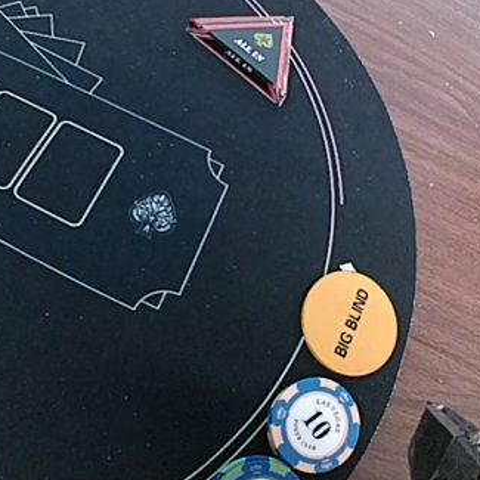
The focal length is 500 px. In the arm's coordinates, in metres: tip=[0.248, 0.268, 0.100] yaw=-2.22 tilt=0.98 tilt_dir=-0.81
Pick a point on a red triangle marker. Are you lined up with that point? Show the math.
Red triangle marker: pixel (253, 45)
Going straight down, the gripper lands at: (152, 452)
Error right in the picture ≈ 0.049 m
Error up in the picture ≈ 0.207 m
Picture right, in the arm's axes = (cos(yaw), sin(yaw)) = (cos(-2.22), sin(-2.22)) = (-0.605, -0.797)
Picture up, in the arm's axes = (-sin(yaw), cos(yaw)) = (0.797, -0.605)
Move = error right · picture right + error up · picture up = 0.049 · (-0.605, -0.797) + 0.207 · (0.797, -0.605) = (0.135, -0.164) m
New position = tip + move = (0.248, 0.268) + (0.135, -0.164) = (0.383, 0.104) m
Length of the move = √(0.135² + (-0.164)²) = 0.212 m
Lined up (within 0.02 m)? 0.212 ≥ 0.02, so no
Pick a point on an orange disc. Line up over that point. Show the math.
Orange disc: pixel (347, 318)
Going straight down, the gripper lands at: (152, 452)
Error right in the picture ≈ 0.085 m
Error up in the picture ≈ 0.055 m
Picture right, in the arm's axes = (cos(yaw), sin(yaw)) = (cos(-2.22), sin(-2.22)) = (-0.605, -0.797)
Picture up, in the arm's axes = (-sin(yaw), cos(yaw)) = (0.797, -0.605)
Move = error right · picture right + error up · picture up = 0.085 · (-0.605, -0.797) + 0.055 · (0.797, -0.605) = (-0.008, -0.101) m
New position = tip + move = (0.248, 0.268) + (-0.008, -0.101) = (0.240, 0.167) m
Length of the move = √((-0.008)² + (-0.101)²) = 0.101 m
Lined up already (within 0.02 m)? 0.101 ≥ 0.02, so no
